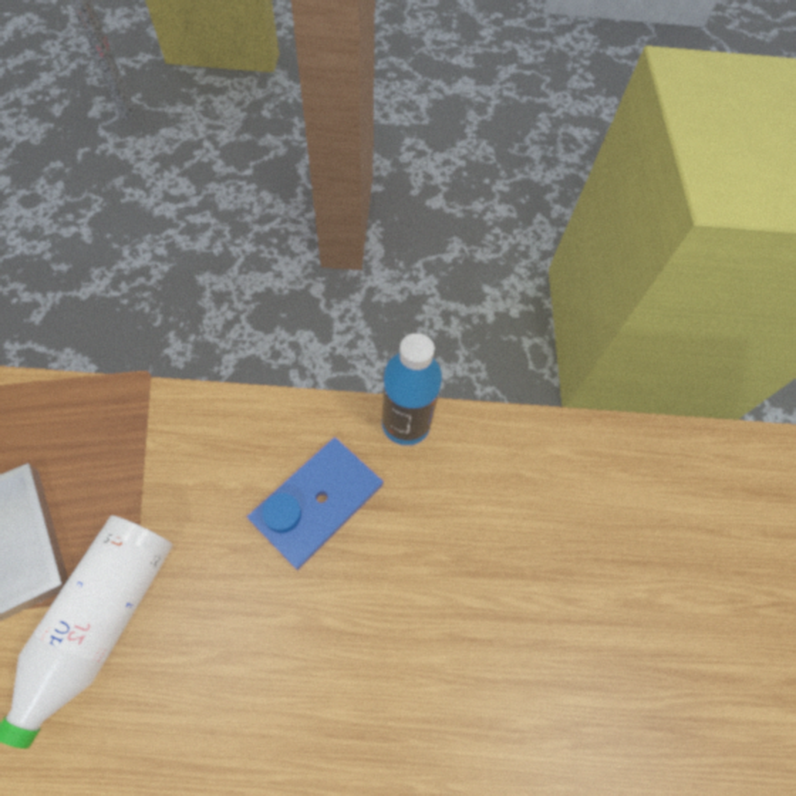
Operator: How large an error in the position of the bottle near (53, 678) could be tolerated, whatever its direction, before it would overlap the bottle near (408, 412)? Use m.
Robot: 0.242 m
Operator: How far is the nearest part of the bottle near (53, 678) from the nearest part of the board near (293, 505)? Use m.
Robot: 0.072 m
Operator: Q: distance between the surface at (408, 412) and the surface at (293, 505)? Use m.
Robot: 0.148 m
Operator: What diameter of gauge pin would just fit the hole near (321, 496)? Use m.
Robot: 0.013 m
